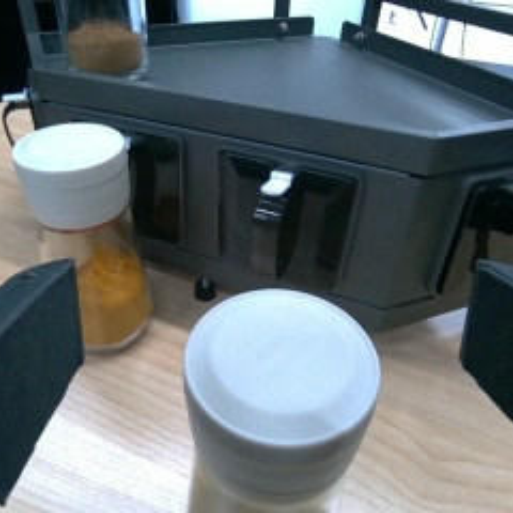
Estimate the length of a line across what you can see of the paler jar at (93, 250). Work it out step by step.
Actual size ≈ 13.9 cm
Edge pixels: (62, 124), (118, 347)
Size in pixels = √((118 - 62)² + (347 - 124)²) = 230 px
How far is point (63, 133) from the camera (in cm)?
25.0
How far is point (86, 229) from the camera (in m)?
0.25
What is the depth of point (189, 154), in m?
0.28
